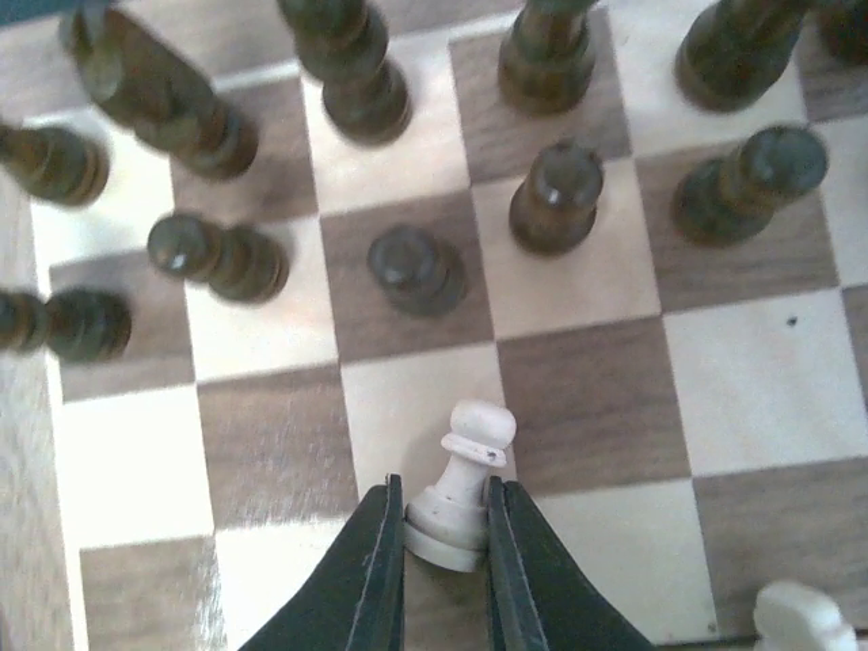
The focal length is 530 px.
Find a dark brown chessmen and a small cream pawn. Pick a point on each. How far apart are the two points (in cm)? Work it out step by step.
Dark brown chessmen: pixel (727, 200), depth ≈ 8.0 cm
Small cream pawn: pixel (448, 518), depth ≈ 8.6 cm
Gap across the image ≈ 6.6 cm
Depth gap = 8.6 − 8.0 = 0.6 cm
Distance = √(gap across the image² + depth gap²) = √(6.6² + 0.6²) = 6.6 cm
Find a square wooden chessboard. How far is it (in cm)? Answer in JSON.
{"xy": [682, 385], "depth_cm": 9.5}
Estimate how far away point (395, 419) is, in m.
0.102
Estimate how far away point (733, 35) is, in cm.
8.2
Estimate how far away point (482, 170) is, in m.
0.102
